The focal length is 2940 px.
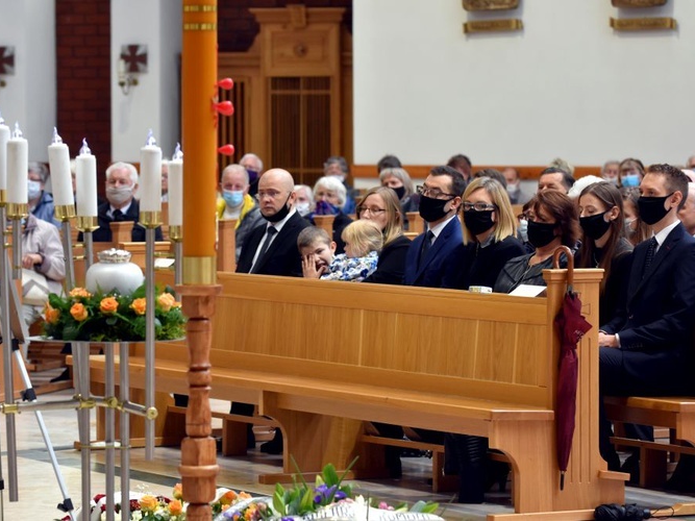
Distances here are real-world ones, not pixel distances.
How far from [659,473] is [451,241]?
1743mm

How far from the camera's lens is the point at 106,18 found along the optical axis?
124ft

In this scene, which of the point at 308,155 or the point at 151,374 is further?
the point at 308,155

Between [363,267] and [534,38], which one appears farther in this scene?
[534,38]

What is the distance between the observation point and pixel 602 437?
496 inches

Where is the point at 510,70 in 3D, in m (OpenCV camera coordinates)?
(1.67, -1.95, 30.16)

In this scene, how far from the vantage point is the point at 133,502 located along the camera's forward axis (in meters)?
9.61

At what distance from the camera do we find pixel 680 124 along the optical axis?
28513 mm

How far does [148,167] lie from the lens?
8217 millimetres

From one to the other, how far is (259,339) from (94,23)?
23446mm

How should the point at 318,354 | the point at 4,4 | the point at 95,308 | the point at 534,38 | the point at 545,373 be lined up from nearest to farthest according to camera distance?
the point at 95,308 < the point at 545,373 < the point at 318,354 < the point at 534,38 < the point at 4,4

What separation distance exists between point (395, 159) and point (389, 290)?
14.7 m

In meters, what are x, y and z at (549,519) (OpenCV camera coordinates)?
(0.80, 1.03, 11.65)

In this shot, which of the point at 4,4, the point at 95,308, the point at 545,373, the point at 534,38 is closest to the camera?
the point at 95,308

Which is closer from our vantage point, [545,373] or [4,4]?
[545,373]

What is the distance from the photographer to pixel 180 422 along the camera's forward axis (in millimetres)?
16043

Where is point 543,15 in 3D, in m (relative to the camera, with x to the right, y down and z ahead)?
(1.98, -2.48, 29.70)

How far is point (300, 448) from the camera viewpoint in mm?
13890

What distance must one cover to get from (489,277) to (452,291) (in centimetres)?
119

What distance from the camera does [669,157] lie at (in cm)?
2872

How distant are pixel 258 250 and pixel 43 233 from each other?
3891mm

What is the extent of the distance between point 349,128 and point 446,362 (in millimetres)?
23703

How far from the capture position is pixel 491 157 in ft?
100
